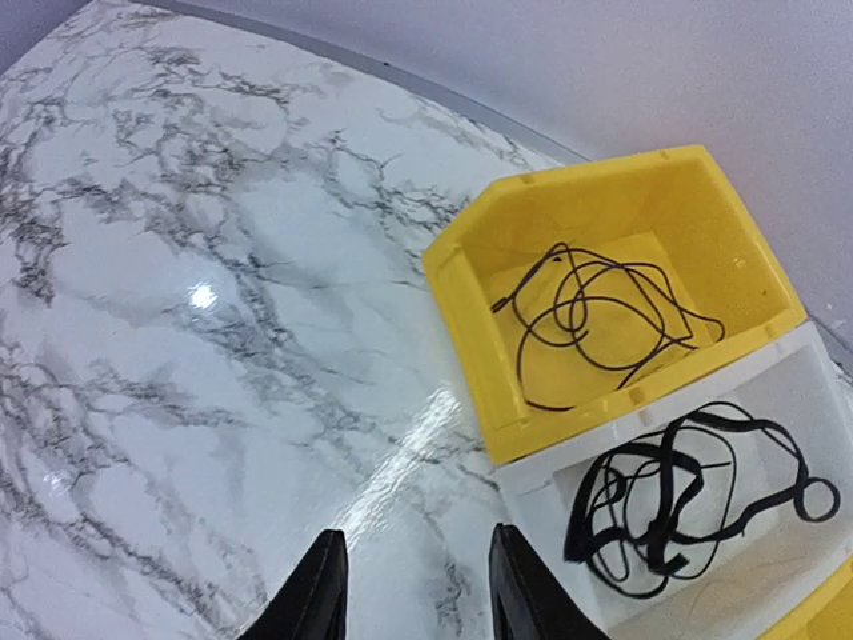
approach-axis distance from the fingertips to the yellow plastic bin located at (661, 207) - 202 millimeters
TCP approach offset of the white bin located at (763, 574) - 23 millimeters
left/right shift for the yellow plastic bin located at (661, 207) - right by 157 millimeters
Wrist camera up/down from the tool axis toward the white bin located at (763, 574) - down
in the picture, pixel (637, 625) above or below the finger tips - below
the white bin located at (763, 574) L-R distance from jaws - right by 171 millimeters
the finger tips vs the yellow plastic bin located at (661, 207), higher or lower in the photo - lower
